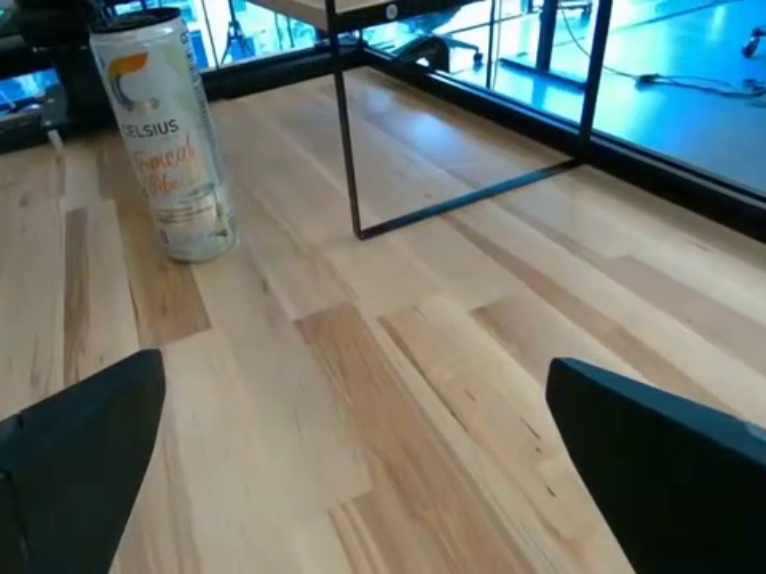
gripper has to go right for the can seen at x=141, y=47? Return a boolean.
false

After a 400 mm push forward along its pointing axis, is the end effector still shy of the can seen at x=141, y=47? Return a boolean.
false

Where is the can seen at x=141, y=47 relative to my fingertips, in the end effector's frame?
left 108 mm / up 80 mm / forward 214 mm

